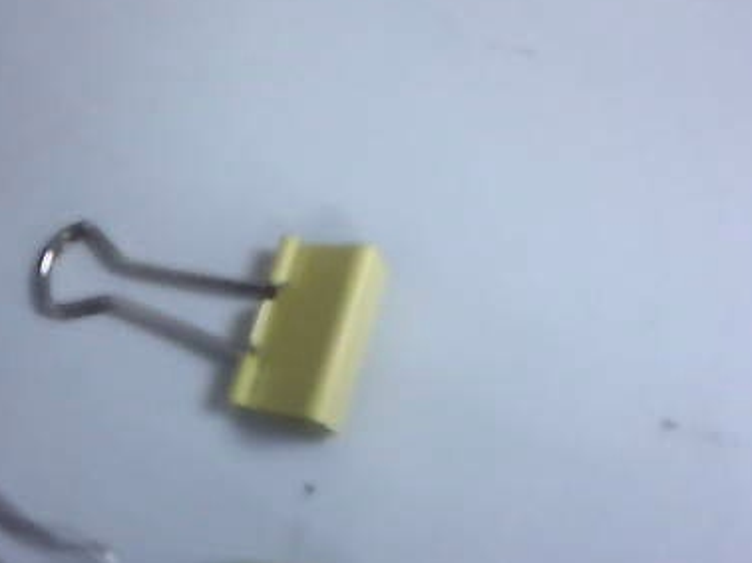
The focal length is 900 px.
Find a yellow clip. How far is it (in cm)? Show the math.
Pixel: (301, 357)
Opposite edges: (38, 258), (367, 343)
Apparent span = √((367 - 38)² + (343 - 258)²) = 340 px
True span ≈ 4.9 cm
Distance = focal length × true span / apparent span = 900 × 4.9 / 340 = 13.0 cm
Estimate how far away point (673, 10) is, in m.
0.148
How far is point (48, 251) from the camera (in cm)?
13.2
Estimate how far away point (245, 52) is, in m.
0.143
